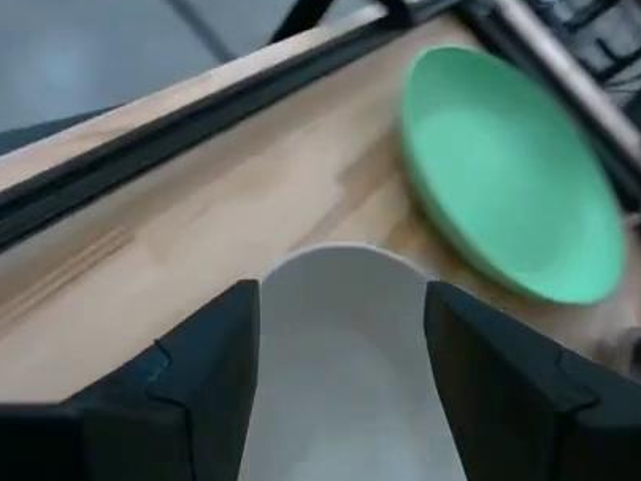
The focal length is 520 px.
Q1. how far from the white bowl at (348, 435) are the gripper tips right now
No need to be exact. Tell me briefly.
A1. Around 202mm to the white bowl at (348, 435).

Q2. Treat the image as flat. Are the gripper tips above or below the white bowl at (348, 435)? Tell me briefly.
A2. In the image, the gripper tips are above the white bowl at (348, 435).

